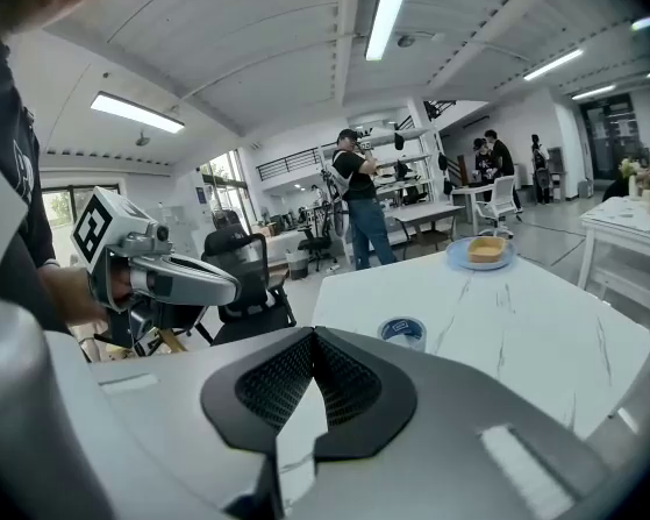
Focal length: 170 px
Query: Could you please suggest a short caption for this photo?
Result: Wide-angle gripper view of a busy workspace
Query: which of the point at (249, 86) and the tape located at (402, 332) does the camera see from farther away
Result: point at (249, 86)
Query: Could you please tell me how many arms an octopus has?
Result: An octopus has eight arms.
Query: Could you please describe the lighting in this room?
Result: Bright, with ceiling strip lights
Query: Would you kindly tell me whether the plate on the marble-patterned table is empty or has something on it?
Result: The plate has a yellowish item on it.
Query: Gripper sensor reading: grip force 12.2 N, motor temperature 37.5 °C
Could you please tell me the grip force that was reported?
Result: 12.2 N
